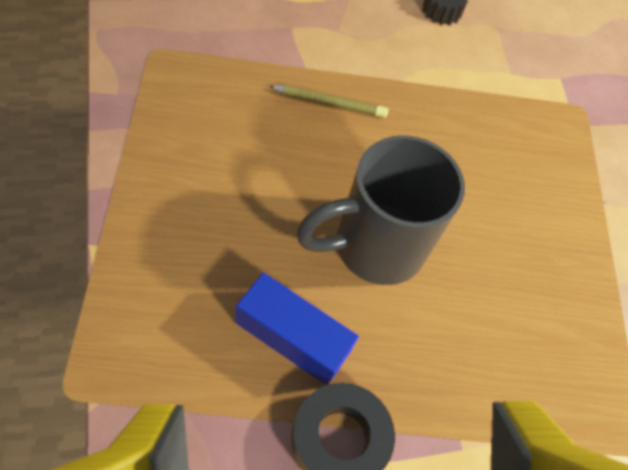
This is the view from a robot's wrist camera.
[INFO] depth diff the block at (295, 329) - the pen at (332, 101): -13 cm
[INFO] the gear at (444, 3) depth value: 57 cm
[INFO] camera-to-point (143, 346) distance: 40 cm
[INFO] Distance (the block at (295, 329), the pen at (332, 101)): 21 cm
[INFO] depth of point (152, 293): 42 cm
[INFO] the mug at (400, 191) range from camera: 46 cm
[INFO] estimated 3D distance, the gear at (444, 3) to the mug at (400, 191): 22 cm
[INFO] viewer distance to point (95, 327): 41 cm
